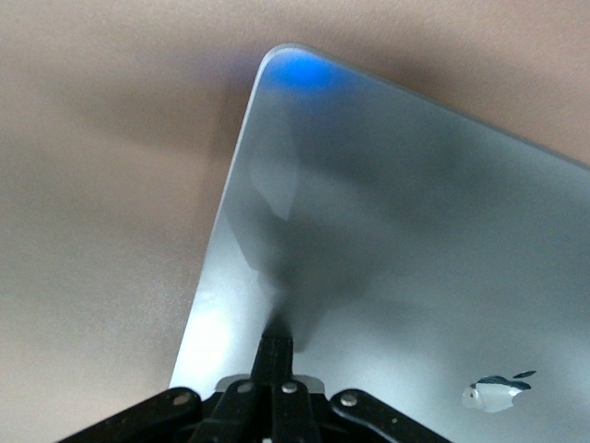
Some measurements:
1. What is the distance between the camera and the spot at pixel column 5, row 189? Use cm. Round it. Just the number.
13
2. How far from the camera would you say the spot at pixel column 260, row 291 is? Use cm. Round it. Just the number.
15
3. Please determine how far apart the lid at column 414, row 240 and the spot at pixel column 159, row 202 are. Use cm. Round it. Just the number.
9
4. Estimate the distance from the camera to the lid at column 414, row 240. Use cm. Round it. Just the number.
13
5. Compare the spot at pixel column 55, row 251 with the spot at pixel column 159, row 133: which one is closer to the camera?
spot at pixel column 159, row 133
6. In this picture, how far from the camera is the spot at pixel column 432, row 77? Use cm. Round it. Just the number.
11
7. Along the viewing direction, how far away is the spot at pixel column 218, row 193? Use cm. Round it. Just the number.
13
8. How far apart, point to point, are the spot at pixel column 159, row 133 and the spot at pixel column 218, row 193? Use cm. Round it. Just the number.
3
